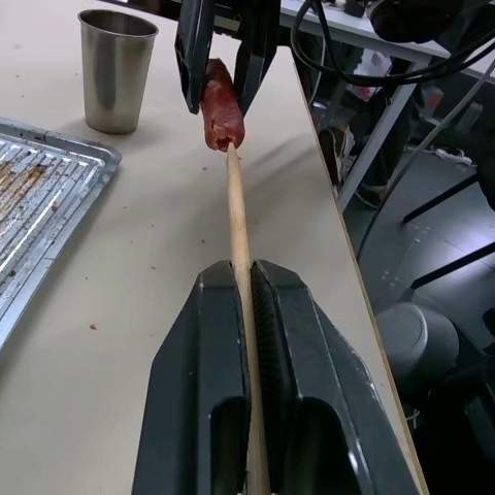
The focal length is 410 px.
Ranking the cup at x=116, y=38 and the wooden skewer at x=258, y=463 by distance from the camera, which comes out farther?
the cup
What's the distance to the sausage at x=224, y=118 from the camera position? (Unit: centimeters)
approximately 17.2 cm
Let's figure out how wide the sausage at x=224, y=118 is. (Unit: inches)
approximately 0.6 in
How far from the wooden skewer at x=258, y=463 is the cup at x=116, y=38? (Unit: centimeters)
approximately 30.8 cm
